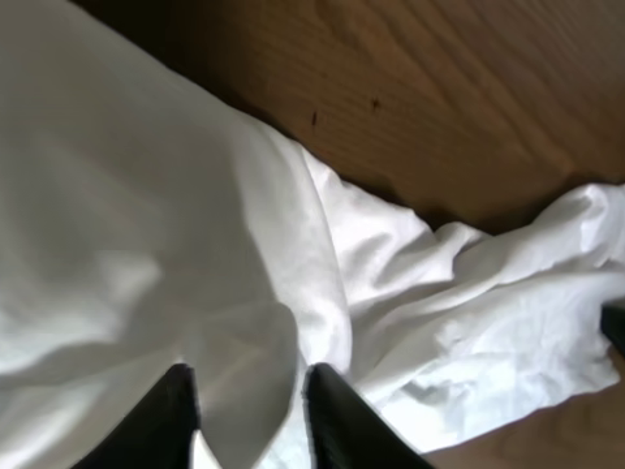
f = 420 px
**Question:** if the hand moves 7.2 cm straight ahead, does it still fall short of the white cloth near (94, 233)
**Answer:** No.

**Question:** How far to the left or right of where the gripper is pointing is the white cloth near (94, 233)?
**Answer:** 4.8 cm to the left.

